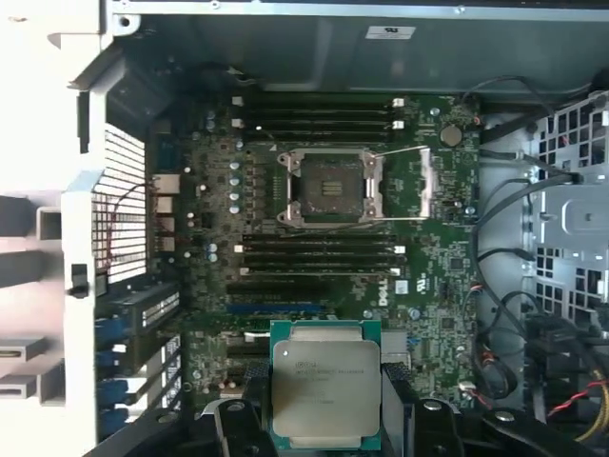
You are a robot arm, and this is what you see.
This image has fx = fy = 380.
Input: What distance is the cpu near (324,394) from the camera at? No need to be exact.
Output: 14 centimetres
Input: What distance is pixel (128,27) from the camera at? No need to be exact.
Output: 21 centimetres
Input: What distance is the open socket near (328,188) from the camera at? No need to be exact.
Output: 36 centimetres
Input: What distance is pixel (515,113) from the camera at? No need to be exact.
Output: 38 centimetres
